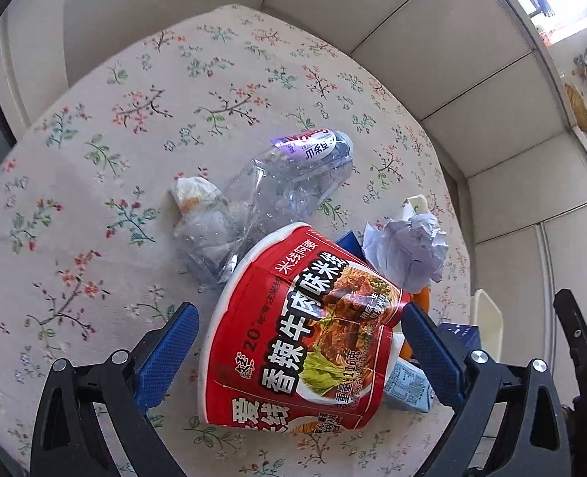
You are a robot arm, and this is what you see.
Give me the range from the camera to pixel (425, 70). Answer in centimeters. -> 67.0
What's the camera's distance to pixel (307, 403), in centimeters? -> 9.4
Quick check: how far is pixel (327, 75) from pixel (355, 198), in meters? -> 0.181
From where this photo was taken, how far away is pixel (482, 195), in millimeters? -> 880
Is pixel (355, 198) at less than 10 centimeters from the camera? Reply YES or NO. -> NO
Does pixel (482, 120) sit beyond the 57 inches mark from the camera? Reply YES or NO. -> NO
